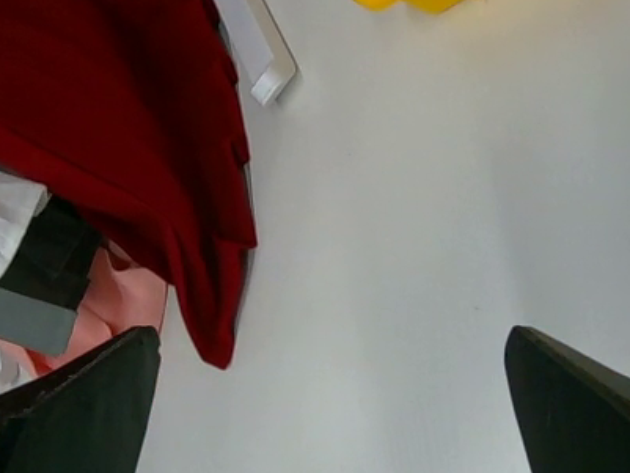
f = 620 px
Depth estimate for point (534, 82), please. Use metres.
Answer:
0.317
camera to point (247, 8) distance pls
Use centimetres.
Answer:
46.1
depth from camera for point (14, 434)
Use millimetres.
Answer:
84
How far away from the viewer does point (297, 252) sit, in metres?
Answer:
0.429
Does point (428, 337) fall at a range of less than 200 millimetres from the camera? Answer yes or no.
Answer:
No.
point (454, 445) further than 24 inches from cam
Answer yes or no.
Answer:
No.
